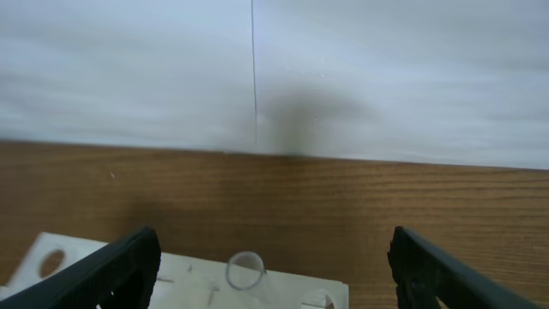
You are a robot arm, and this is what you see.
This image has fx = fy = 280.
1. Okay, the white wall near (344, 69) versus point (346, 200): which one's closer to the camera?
Comparing the white wall near (344, 69) with point (346, 200), the nearer to the camera is the white wall near (344, 69).
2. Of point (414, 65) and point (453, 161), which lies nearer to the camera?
Looking at point (414, 65) and point (453, 161), the camera sits closer to point (414, 65).
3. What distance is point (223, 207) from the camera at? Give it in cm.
Relative to the camera, point (223, 207) sits at a depth of 27.7 cm.
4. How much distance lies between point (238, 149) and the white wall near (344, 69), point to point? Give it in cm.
Point (238, 149) and the white wall near (344, 69) are 14.7 cm apart.
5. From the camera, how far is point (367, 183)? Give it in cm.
The picture puts point (367, 183) at a depth of 29.7 cm.
